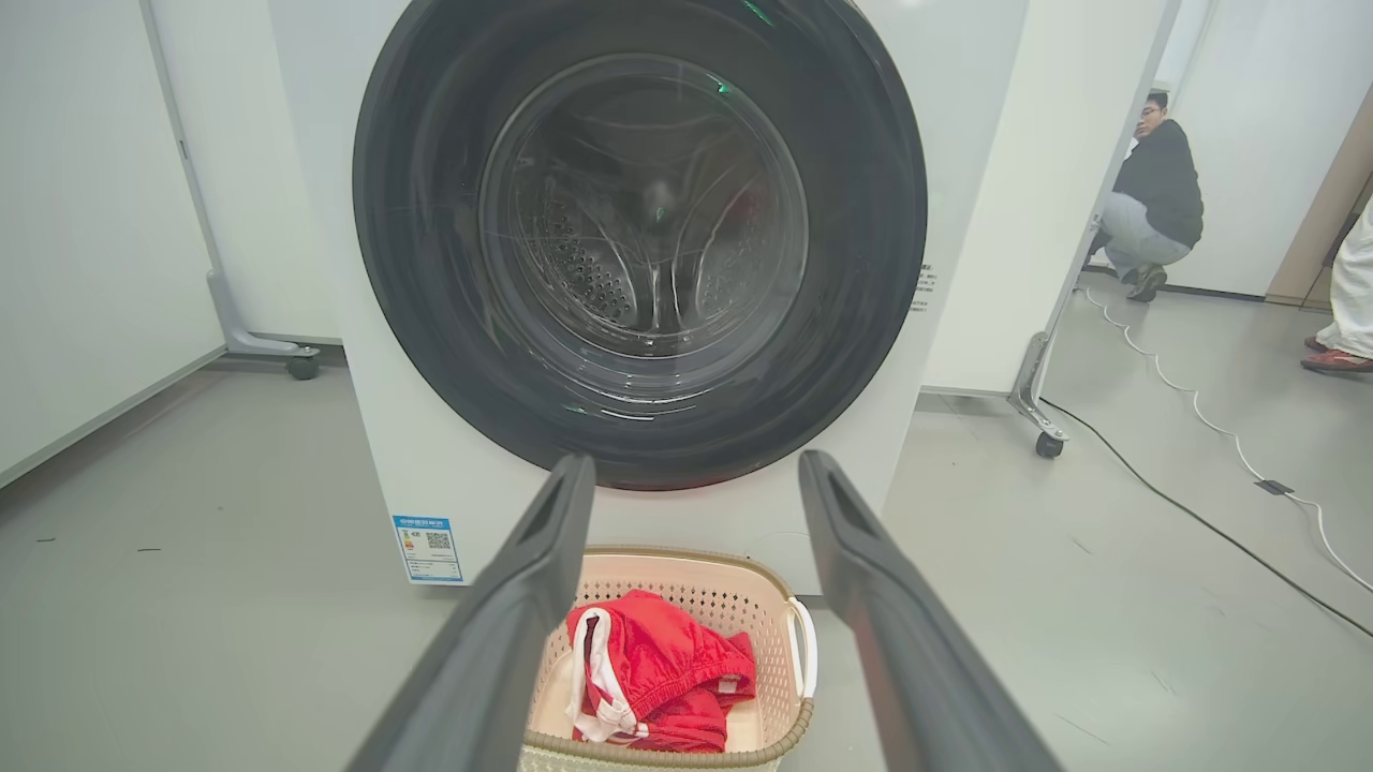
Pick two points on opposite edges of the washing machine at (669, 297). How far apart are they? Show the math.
Physical size ≈ 55.4 cm
Edges: (337, 297), (942, 297)
Apparent size = 942 − 337 = 605 px
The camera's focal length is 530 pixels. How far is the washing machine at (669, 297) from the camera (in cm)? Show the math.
Distance from the camera = focal length × physical size / apparent size = 530 × 55.4 / 605 = 48.5 cm
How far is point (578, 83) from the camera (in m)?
0.414
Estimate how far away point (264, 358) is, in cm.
107.7
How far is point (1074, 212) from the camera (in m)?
1.015
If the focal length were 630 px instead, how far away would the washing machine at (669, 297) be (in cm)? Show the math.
Distance from the camera = focal length × physical size / apparent size = 630 × 55.4 / 605 = 57.7 cm
